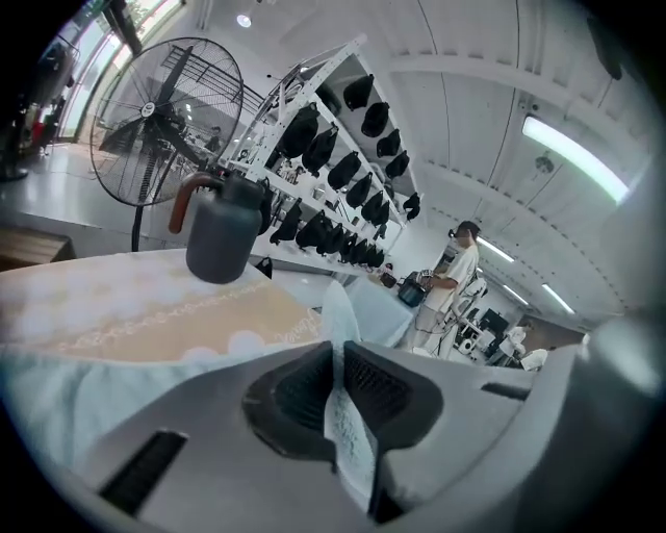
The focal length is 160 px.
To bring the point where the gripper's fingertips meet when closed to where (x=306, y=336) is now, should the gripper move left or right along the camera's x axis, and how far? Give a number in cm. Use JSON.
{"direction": "left", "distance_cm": 6.7}

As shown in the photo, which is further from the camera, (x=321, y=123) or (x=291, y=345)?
(x=321, y=123)

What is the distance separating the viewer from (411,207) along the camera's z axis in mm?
1809

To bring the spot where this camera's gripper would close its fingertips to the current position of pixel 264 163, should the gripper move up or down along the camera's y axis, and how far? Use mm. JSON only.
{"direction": "up", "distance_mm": 493}

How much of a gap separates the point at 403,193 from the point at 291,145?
6.022ft

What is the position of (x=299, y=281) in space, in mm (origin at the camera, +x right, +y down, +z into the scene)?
(-418, 207, 1825)

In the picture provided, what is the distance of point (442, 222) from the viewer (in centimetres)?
413.6

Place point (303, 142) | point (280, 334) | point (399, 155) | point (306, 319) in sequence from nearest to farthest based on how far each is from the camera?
point (280, 334)
point (306, 319)
point (303, 142)
point (399, 155)

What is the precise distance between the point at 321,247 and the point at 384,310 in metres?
0.86

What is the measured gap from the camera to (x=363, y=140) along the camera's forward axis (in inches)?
53.35

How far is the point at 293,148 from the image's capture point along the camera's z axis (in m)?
0.60

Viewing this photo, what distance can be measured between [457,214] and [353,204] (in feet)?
12.78

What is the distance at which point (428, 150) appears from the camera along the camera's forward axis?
2.13 metres

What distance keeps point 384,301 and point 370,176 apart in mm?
1093

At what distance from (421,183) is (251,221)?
146.13 inches

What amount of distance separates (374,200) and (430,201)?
356.4cm

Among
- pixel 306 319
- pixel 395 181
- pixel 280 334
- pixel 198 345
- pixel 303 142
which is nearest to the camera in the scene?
pixel 198 345

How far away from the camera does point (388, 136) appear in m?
0.90

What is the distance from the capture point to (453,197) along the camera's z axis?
111.79 inches

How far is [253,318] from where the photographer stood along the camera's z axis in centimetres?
27.5

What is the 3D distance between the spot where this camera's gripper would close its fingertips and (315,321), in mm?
286

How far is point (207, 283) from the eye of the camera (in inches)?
10.63

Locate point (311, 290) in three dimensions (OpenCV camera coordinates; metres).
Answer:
(-0.267, 0.315, 1.808)

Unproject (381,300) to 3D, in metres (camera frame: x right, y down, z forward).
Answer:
(0.450, 0.350, 1.459)

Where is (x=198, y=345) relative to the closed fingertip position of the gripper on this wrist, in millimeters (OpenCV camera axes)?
(-198, 60, 54)

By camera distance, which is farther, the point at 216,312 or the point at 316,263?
the point at 316,263

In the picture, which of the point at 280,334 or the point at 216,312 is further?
the point at 280,334
